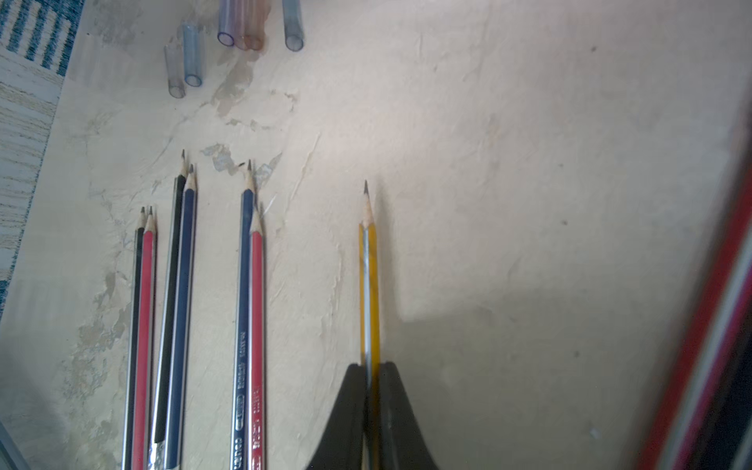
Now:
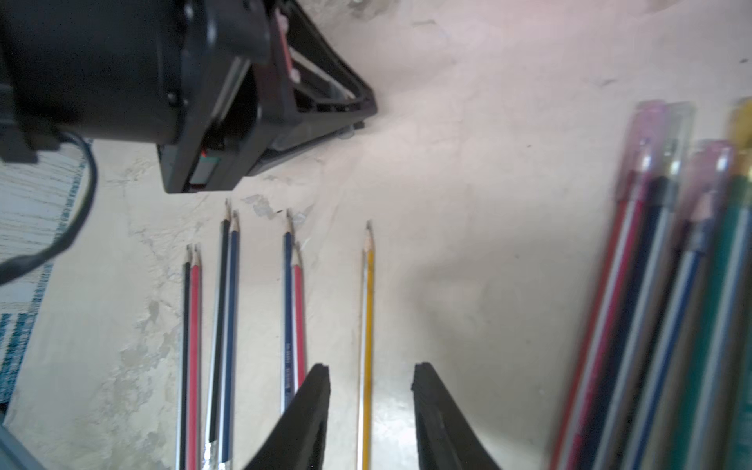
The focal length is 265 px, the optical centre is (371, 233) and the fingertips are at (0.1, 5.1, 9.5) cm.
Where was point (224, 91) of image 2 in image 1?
out of view
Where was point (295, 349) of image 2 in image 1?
[251, 341]
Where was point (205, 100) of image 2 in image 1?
out of view
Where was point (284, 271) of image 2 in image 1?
[241, 240]
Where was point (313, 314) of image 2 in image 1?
[275, 296]
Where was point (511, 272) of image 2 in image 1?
[554, 245]
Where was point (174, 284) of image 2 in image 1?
[130, 254]
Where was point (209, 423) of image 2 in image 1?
[156, 421]
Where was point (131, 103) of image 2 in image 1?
out of view
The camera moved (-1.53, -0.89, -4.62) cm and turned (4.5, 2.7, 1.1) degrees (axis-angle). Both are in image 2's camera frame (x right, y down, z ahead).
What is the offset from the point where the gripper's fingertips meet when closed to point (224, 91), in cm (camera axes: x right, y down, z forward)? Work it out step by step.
In image 1: out of view, so can't triangulate
Depth ≈ 7.7 cm
Right of the camera ≈ -4.3 cm
Down from the camera ≈ -3.9 cm
From the fingertips = (right, down, depth) - fingertips = (-4.3, -3.9, 7.7) - (0.1, 5.1, 9.5) = (-4.4, -9.0, -1.8) cm
Between the fingers? no
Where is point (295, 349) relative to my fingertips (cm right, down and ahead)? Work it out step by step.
In image 1: (251, 341)
Lens distortion: small
Without the rotation = (251, 341) rotated by (-4.5, -2.7, -1.1) degrees = (233, 372)
Shift in x = 233 - 295 = -62 px
Pixels from centre = 233 - 371 = -138 px
Depth = (focal length × move right - pixels from centre × move ahead) / shift = (265 × (-1.53) - (-138) × (-4.62)) / (-62) = (-405.45 - 637.56) / (-62) = -1043.01 / (-62) = 16.8 cm
Right of the camera ≈ -4.8 cm
Down from the camera ≈ 6.9 cm
From the fingertips = (right, down, depth) - fingertips = (-4.8, 6.9, 16.8) - (0.1, 5.1, 9.5) = (-4.9, 1.8, 7.3) cm
Between the fingers? no
